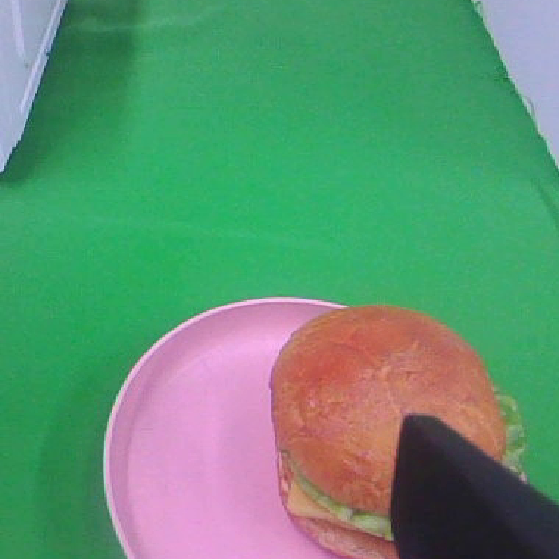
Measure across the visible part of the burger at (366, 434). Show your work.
True span: about 11.3 cm
Edges: (282, 501), (474, 350)
Span in pixels = sqrt((474 - 282)^2 + (501 - 350)^2) = 244 px
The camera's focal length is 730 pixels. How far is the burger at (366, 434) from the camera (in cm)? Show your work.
Depth = focal length * true span / span in pixels = 730 * 11.3 / 244 = 33.8 cm
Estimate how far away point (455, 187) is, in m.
0.572
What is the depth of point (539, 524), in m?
0.085
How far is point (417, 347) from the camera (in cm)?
32.5
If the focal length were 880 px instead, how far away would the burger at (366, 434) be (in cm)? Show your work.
Depth = focal length * true span / span in pixels = 880 * 11.3 / 244 = 40.8 cm
